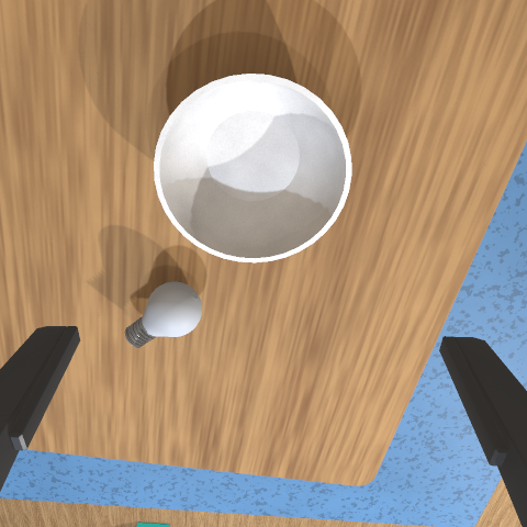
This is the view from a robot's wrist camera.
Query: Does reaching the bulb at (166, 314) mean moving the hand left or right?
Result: Left
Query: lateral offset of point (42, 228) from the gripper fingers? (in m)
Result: 0.140 m to the left
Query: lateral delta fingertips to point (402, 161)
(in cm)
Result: 8.2 cm to the right
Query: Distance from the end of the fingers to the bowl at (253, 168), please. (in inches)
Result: 7.2 in
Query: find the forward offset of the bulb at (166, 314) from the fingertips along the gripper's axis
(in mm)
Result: 148 mm
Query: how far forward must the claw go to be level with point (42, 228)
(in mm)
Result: 182 mm
